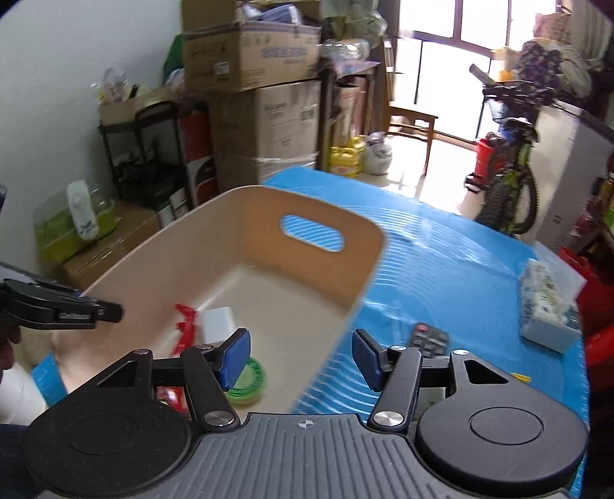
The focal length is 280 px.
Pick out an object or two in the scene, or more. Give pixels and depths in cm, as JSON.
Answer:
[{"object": "blue bench mat", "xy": [460, 276], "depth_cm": 40.2}]

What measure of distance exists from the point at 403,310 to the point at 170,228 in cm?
29.5

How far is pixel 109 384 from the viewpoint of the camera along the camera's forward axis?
2.66 inches

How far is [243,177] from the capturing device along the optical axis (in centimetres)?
103.5

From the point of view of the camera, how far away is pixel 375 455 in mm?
46

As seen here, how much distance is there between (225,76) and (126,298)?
774mm

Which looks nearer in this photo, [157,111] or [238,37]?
[238,37]

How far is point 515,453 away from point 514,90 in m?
1.388

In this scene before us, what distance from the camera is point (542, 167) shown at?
1122 millimetres

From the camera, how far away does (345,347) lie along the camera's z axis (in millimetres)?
310

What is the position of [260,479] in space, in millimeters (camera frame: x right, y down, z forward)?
(-8, 37, 40)

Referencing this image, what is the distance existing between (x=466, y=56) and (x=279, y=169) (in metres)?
2.574

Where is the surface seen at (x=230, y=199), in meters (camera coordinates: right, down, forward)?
(-0.091, -0.085, 0.332)

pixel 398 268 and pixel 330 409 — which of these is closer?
pixel 330 409

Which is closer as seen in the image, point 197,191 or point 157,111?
point 157,111

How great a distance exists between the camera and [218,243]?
1.138ft

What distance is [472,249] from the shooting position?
454mm

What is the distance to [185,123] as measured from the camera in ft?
3.000
